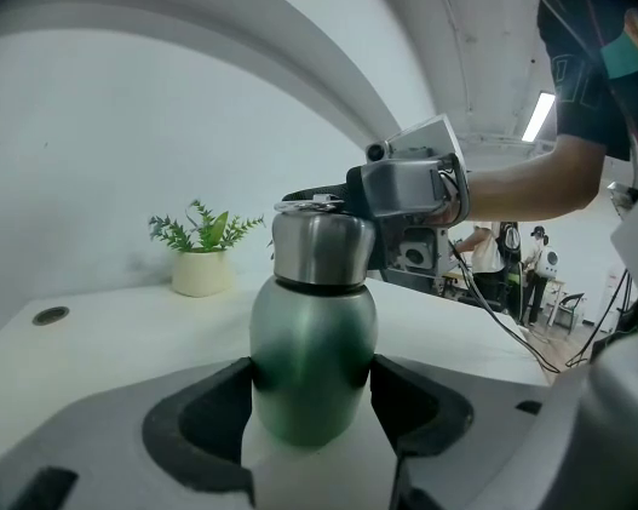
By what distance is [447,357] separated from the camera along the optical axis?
0.180 m

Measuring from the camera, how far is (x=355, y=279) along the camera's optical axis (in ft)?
0.241

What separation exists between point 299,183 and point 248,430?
0.609m

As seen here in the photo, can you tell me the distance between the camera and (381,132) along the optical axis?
0.905 meters

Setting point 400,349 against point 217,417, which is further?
point 400,349

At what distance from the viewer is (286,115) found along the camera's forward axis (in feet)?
1.621

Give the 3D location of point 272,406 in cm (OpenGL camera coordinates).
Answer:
(-2.2, -7.3, -7.0)

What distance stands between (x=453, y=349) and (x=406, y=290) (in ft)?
0.858

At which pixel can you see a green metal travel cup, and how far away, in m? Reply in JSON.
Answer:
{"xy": [312, 362], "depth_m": 0.065}

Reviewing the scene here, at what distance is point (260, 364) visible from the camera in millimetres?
72

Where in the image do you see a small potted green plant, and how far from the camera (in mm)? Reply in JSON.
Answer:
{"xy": [202, 263], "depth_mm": 278}

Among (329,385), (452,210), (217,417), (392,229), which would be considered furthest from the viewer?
(392,229)

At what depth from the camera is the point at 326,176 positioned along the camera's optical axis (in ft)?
2.223

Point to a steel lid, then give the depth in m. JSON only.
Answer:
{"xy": [321, 246], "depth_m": 0.067}

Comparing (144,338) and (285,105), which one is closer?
(144,338)

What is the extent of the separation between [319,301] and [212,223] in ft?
1.129

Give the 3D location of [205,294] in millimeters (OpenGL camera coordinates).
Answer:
(-199, -68, -281)

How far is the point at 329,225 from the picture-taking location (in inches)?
2.61

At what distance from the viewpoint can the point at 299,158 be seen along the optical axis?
56.4 centimetres

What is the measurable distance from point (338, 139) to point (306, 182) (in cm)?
28.3
